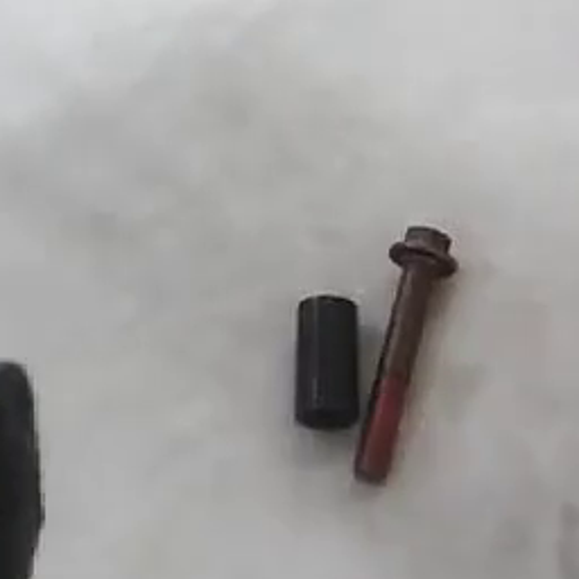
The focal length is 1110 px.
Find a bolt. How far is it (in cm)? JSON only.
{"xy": [421, 256], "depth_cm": 32.6}
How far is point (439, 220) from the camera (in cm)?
34.7
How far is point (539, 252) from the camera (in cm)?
33.5
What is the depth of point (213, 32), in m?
0.407
